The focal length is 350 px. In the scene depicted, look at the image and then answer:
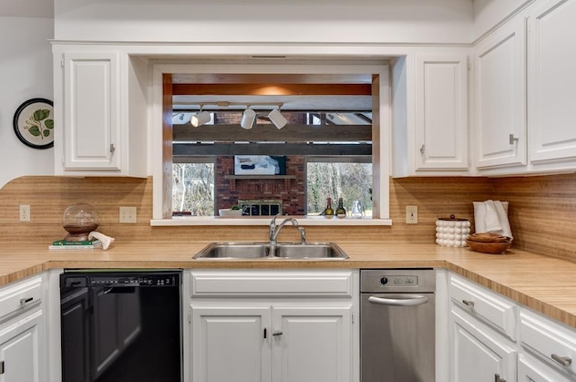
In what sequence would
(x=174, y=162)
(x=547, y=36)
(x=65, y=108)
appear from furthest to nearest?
(x=174, y=162), (x=65, y=108), (x=547, y=36)

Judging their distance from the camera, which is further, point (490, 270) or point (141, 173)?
point (141, 173)

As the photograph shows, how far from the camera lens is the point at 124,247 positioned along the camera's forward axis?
2.13m

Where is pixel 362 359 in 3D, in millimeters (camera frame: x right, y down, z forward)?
(366, 830, 1744)

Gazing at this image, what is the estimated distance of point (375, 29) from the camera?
6.82 ft

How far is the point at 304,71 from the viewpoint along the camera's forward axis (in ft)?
7.68

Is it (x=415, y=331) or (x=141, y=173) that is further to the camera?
(x=141, y=173)

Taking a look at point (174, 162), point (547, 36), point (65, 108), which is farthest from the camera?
point (174, 162)

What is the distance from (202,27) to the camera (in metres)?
2.06

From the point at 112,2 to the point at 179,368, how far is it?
2.04 m

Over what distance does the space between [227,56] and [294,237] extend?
121 cm

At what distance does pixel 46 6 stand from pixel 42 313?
1.83 metres

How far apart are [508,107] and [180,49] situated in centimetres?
179

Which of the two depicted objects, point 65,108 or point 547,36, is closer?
point 547,36

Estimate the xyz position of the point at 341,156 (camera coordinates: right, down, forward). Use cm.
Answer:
(124, -80, 821)

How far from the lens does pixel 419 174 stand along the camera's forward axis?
2066 millimetres

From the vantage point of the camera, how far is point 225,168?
8664 mm

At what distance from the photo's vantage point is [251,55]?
6.91ft

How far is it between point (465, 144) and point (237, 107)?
453cm

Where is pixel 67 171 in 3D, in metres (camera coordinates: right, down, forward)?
(-1.27, -0.11, 2.04)

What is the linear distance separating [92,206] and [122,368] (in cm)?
107

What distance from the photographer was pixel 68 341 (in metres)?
1.73

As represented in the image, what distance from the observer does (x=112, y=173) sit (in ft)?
6.75
